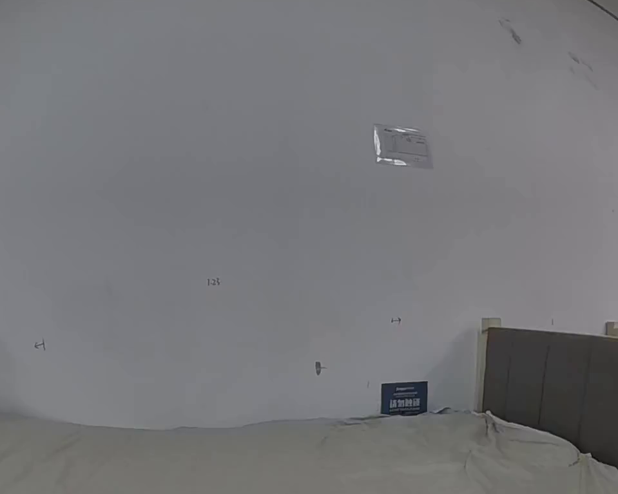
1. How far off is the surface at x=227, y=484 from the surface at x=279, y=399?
19.7 inches
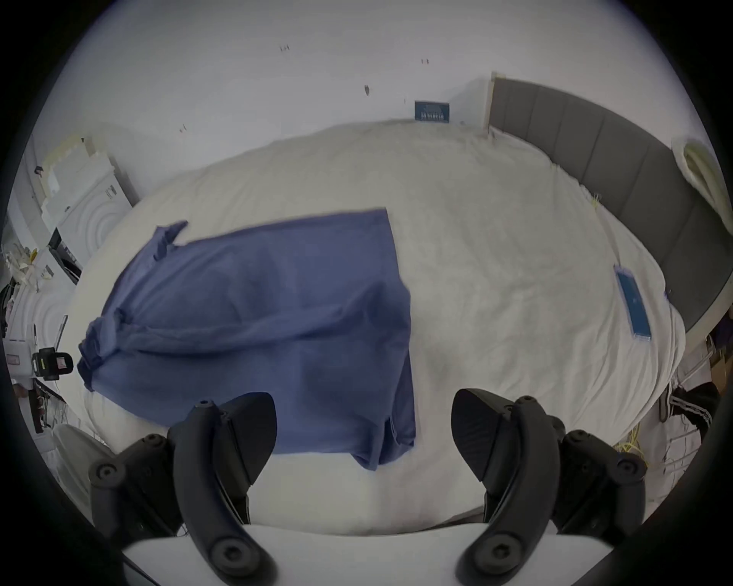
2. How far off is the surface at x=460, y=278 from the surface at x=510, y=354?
4.3 inches
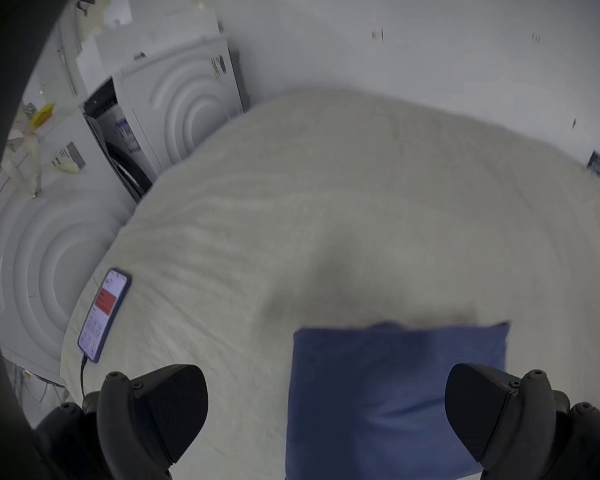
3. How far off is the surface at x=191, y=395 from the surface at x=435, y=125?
30.2 inches
